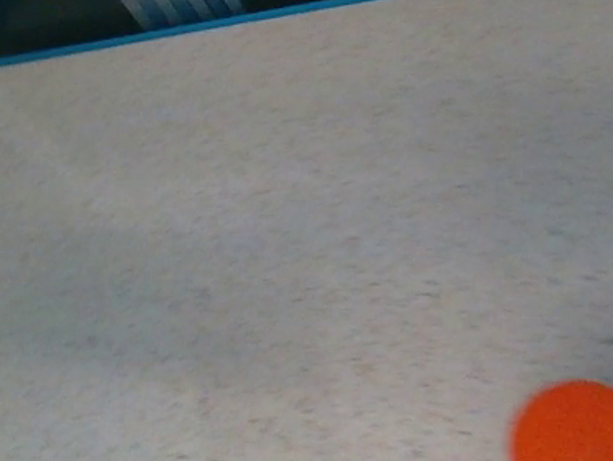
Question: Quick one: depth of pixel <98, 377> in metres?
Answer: 0.478

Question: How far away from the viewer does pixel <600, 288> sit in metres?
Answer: 0.356

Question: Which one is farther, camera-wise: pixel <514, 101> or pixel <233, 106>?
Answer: pixel <233, 106>

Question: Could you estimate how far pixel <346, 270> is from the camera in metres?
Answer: 0.432

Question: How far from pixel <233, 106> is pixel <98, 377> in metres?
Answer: 0.250

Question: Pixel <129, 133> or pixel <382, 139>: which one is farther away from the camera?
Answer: pixel <129, 133>

